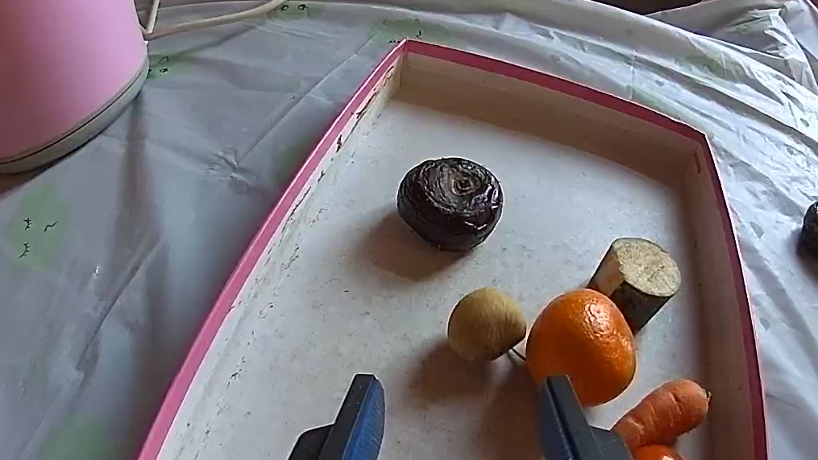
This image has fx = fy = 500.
will need to grip the dark round fruit seen at (450, 200), how wide is it
A) 0.09 meters
B) 0.04 meters
C) 0.06 meters
D) 0.03 meters
-> B) 0.04 meters
What's the minimum gripper opening that fits around the wrinkled yellow fruit seen at (486, 324)?
A) 0.01 meters
B) 0.03 meters
-> B) 0.03 meters
Which has the lower depth value, the wrinkled yellow fruit seen at (486, 324) or the dark round fruit seen at (450, 200)?
A) the wrinkled yellow fruit
B) the dark round fruit
-> A) the wrinkled yellow fruit
I'm trying to tell which is farther from the camera, the pink kettle or the orange fruit seen at (580, 338).
A) the pink kettle
B) the orange fruit
-> A) the pink kettle
